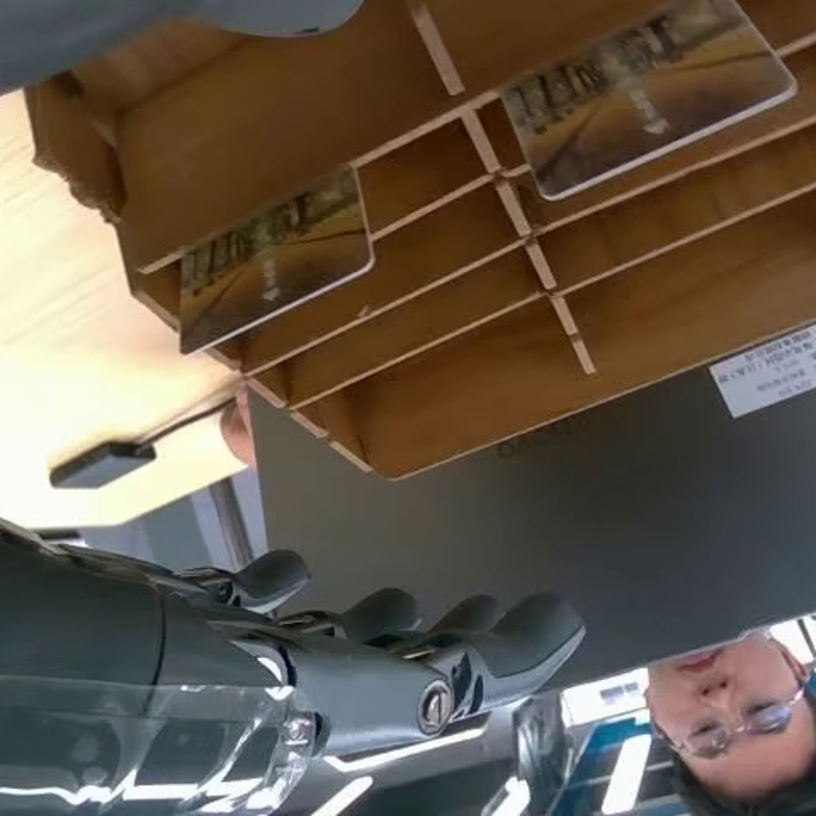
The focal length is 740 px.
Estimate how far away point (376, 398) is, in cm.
32.0
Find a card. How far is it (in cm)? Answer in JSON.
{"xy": [294, 250], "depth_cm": 19.0}
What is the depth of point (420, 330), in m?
0.263
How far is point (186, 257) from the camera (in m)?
0.210
